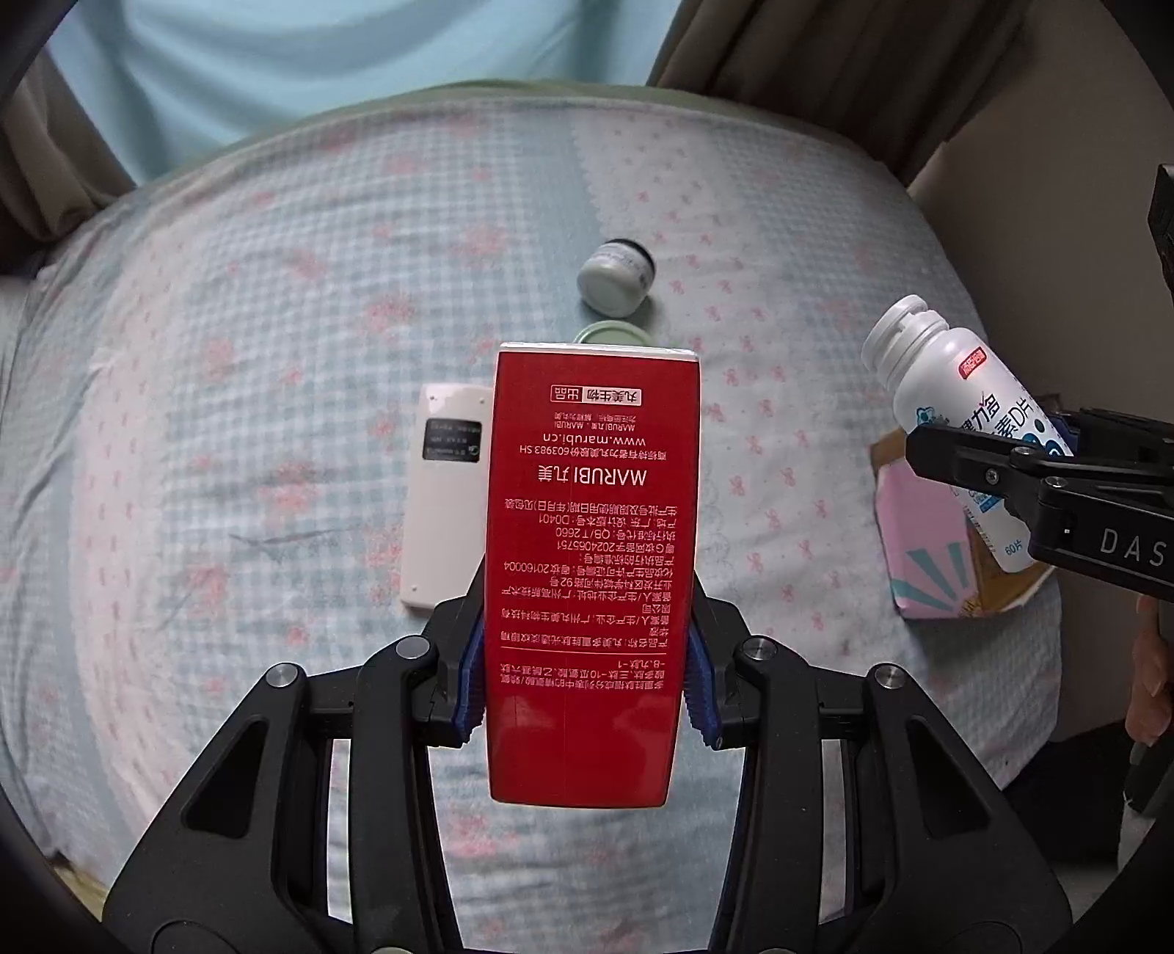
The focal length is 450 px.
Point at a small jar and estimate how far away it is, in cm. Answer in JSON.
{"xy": [615, 277], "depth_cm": 32.4}
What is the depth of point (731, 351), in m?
0.370
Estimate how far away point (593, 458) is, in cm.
8.4
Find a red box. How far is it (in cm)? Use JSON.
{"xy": [593, 573], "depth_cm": 8.2}
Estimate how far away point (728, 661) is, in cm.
7.4
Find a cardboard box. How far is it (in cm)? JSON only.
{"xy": [947, 558], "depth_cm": 26.6}
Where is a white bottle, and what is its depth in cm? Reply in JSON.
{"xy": [947, 412], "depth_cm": 12.0}
